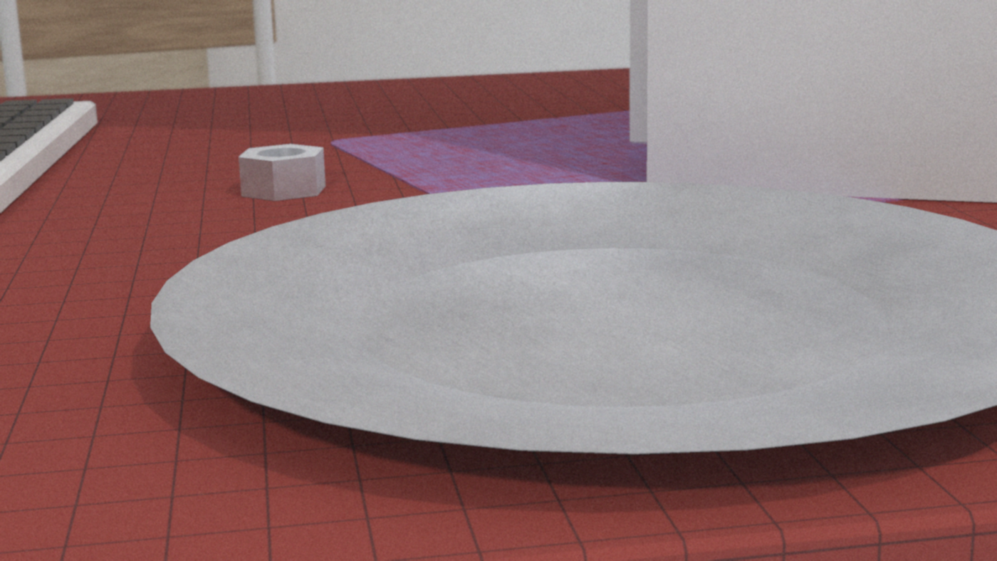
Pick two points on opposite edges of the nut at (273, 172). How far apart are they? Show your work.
Actual span ≈ 3.5 cm
Endpoints: (240, 175), (324, 169)
Apparent span = √((324 − 240)² + (175 − 169)²) = 84 px
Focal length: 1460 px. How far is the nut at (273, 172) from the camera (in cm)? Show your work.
Distance = focal length × actual span / apparent span = 1460 × 3.5 / 84 = 60.8 cm
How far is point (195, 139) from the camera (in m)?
0.75
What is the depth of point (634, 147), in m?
0.69
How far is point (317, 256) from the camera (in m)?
0.47
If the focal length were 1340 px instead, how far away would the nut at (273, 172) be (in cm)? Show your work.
Distance = focal length × actual span / apparent span = 1340 × 3.5 / 84 = 55.8 cm
